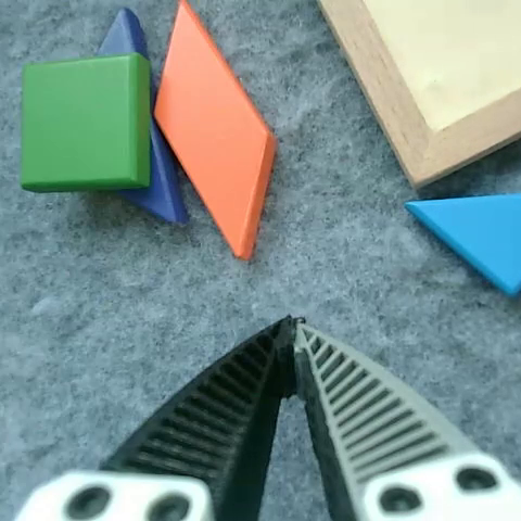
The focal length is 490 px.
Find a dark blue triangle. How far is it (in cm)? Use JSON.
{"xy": [156, 185], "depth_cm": 13.2}
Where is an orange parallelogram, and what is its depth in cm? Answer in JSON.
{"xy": [214, 142], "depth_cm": 12.9}
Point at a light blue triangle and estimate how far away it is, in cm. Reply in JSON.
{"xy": [512, 224], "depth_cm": 11.3}
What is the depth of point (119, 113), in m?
0.13
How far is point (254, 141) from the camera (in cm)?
12.7
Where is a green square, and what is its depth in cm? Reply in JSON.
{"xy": [81, 122], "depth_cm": 12.8}
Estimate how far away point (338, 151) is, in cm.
13.0
